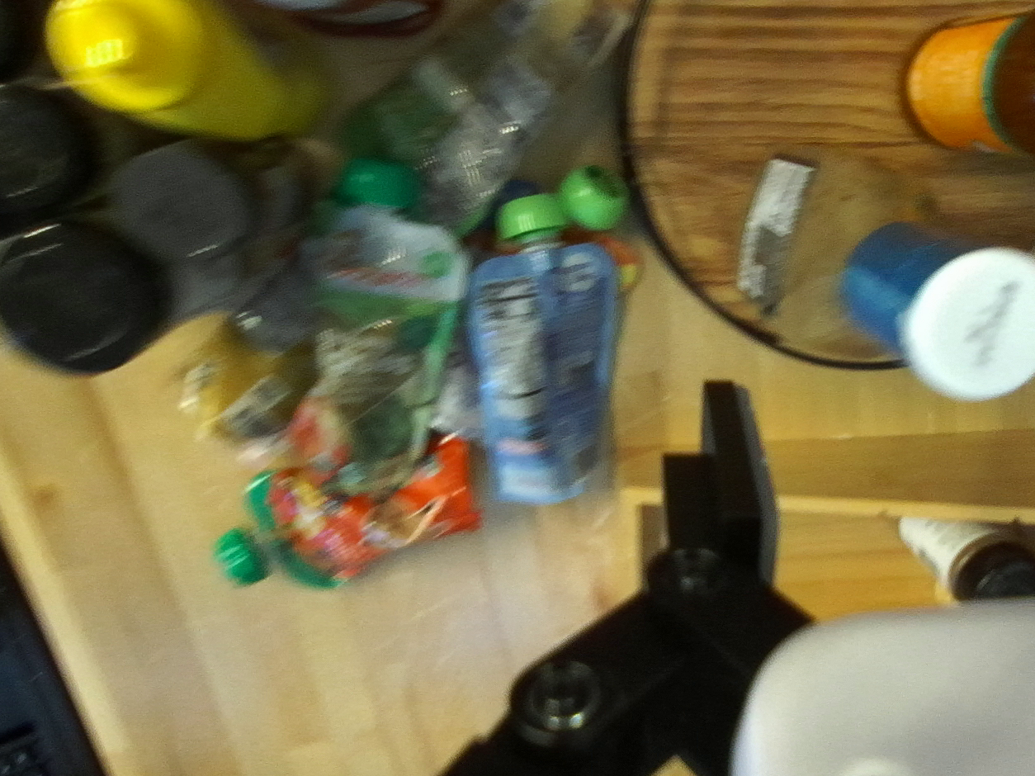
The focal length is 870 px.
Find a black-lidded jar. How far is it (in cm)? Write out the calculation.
Location: (76, 287)
Edge pixels: (61, 368), (97, 228)
Apparent span = √((97 - 61)² + (368 - 228)²) = 145 px
True span ≈ 5.2 cm
Depth = focal length · true span / apparent span = 870 · 5.2 / 145 = 31.2 cm
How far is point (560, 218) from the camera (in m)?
0.403
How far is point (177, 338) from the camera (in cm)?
43.3
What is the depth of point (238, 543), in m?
0.444
